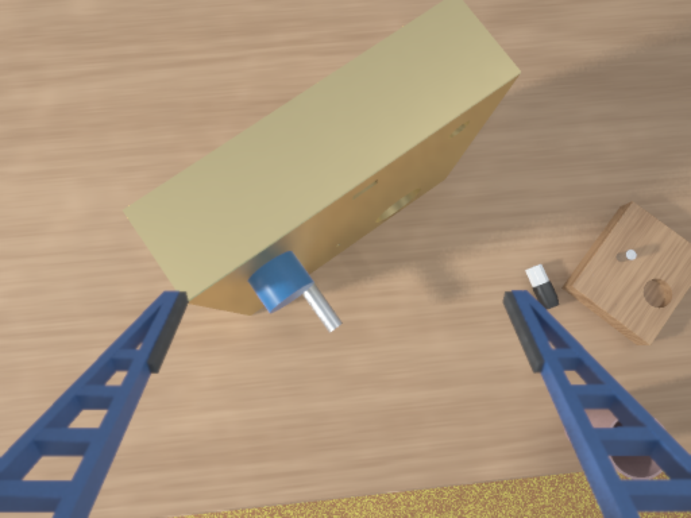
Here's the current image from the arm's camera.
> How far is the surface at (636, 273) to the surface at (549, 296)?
7.0 centimeters.
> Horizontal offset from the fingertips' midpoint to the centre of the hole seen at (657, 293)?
25.0 centimeters.
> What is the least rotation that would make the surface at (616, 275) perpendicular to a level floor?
90 deg.
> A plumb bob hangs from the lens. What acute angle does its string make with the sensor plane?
81 deg.
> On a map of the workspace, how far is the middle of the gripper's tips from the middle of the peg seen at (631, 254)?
22.7 centimeters.
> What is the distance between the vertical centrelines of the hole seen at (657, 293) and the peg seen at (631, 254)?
3.9 centimeters.
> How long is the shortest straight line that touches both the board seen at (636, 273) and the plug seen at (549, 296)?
1.0 centimeters.
